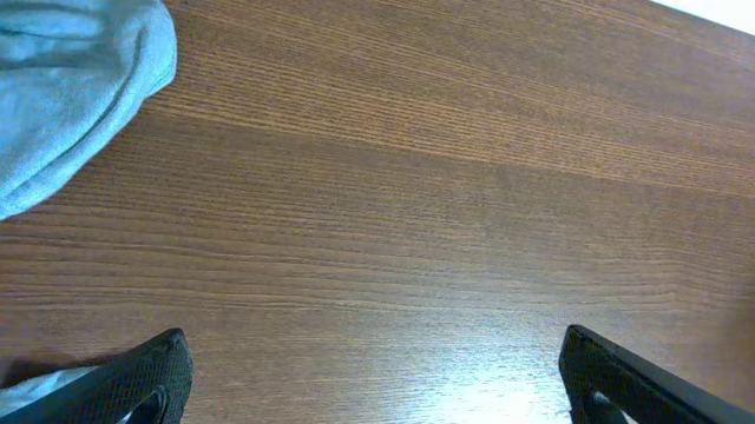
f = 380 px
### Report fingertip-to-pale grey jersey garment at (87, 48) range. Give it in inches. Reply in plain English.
About 8.0 inches.

